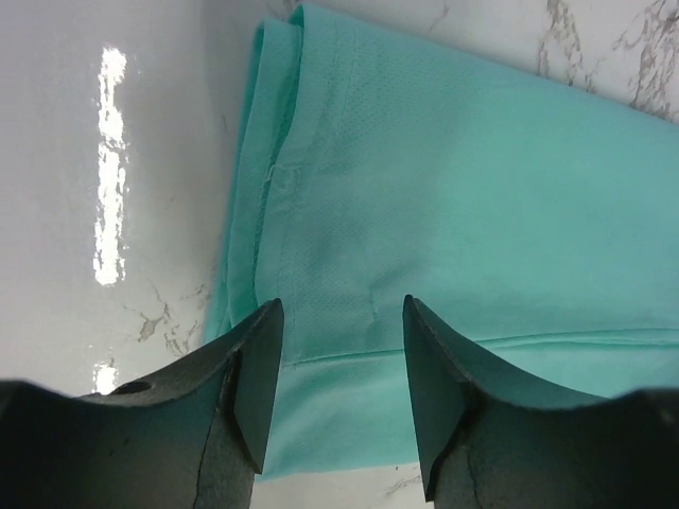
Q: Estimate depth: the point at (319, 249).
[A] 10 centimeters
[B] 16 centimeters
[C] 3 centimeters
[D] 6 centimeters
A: [B] 16 centimeters
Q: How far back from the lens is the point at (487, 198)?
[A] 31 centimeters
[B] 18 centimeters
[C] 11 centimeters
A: [B] 18 centimeters
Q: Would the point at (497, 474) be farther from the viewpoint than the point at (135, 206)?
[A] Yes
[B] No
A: [B] No
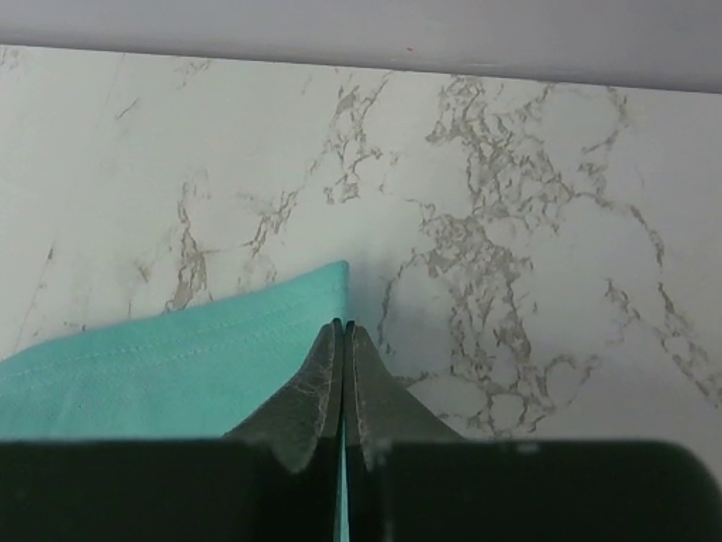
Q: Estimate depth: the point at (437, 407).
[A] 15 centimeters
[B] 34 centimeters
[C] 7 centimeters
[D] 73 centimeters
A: [A] 15 centimeters
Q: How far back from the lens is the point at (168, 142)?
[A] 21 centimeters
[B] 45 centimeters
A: [A] 21 centimeters
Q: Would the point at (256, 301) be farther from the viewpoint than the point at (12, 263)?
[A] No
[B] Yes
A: [A] No
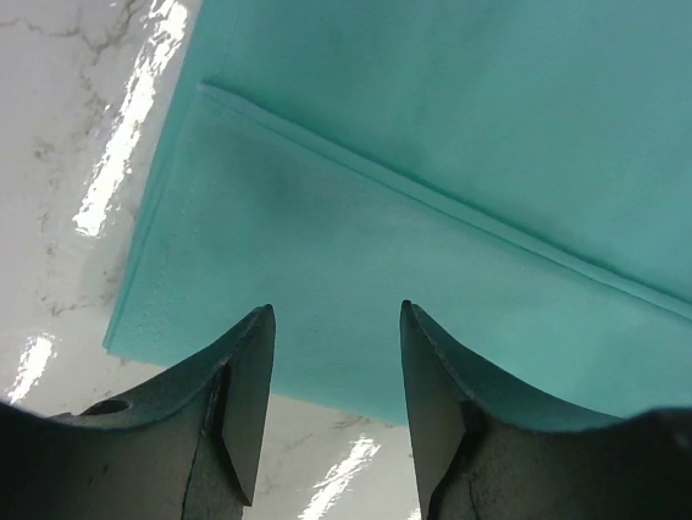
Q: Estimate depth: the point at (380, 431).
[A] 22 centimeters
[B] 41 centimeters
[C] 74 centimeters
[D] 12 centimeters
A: [A] 22 centimeters
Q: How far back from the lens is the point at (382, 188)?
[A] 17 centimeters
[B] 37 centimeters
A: [A] 17 centimeters
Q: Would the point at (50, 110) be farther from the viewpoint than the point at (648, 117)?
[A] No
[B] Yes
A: [A] No
